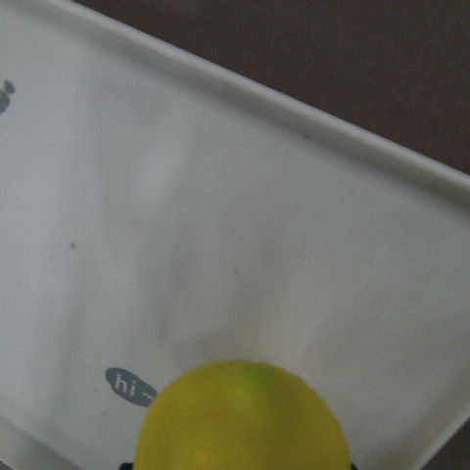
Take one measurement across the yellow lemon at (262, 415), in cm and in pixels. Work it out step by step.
Physical span ≈ 5.6 cm
Endpoints: (147, 415), (333, 415)
Span in pixels = 333 − 147 = 186 px
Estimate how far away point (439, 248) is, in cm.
13.5
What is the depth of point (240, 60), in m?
0.14
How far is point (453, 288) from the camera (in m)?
0.14
